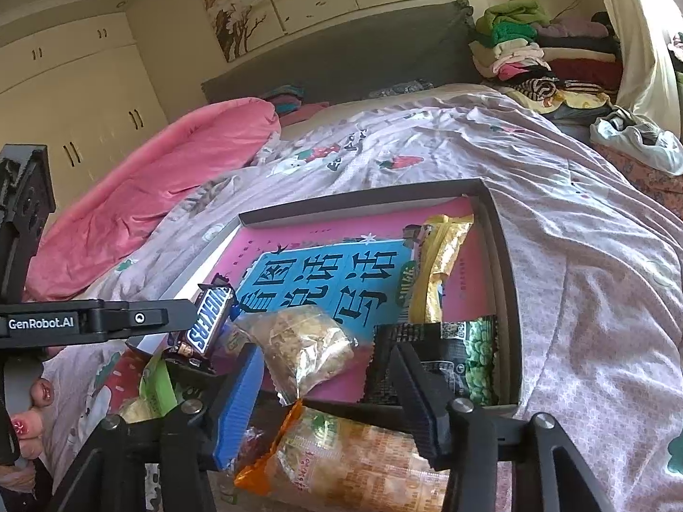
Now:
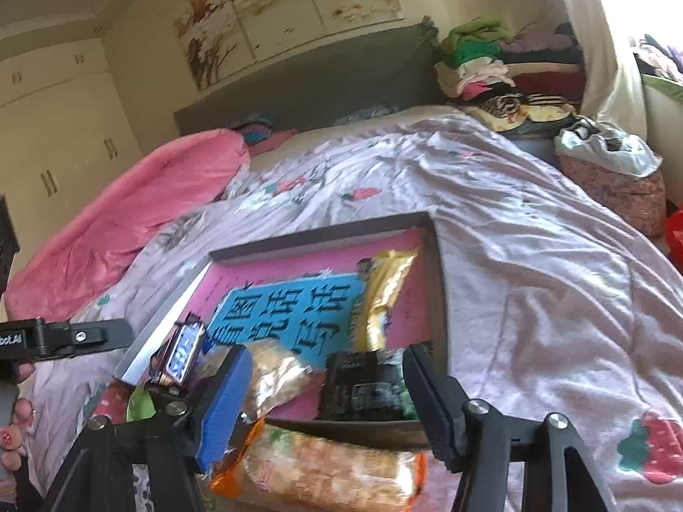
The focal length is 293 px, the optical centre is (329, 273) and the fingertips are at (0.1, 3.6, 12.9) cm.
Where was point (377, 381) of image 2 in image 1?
[438, 359]
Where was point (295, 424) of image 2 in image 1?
[338, 408]
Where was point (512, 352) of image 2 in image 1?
[572, 336]
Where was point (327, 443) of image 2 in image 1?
[381, 433]
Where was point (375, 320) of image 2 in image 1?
[432, 289]
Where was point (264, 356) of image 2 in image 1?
[305, 324]
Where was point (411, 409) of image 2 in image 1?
[477, 393]
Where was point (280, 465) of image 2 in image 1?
[324, 458]
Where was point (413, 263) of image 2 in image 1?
[469, 231]
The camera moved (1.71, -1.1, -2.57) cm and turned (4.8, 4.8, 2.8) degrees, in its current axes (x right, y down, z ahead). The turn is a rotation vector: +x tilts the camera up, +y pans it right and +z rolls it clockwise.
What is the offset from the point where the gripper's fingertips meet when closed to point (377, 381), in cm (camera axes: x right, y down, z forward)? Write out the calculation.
In image 1: (438, 359)
Lens distortion: too large to triangulate
Depth by eye ≈ 15.4 cm
Right of the camera ≈ 2.7 cm
Down from the camera ≈ 6.0 cm
Offset = (right, down, depth) − fingertips = (2.7, 6.0, 15.4) − (0.1, 3.6, 12.9) = (2.6, 2.4, 2.5) cm
Between the fingers? no
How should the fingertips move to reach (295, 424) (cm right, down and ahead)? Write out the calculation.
In image 1: (338, 408)
Lens distortion: too large to triangulate
Depth by eye ≈ 14.5 cm
Right of the camera ≈ -1.9 cm
Down from the camera ≈ 8.3 cm
Offset = (right, down, depth) − fingertips = (-1.9, 8.3, 14.5) − (0.1, 3.6, 12.9) = (-2.0, 4.7, 1.6) cm
Between the fingers? no
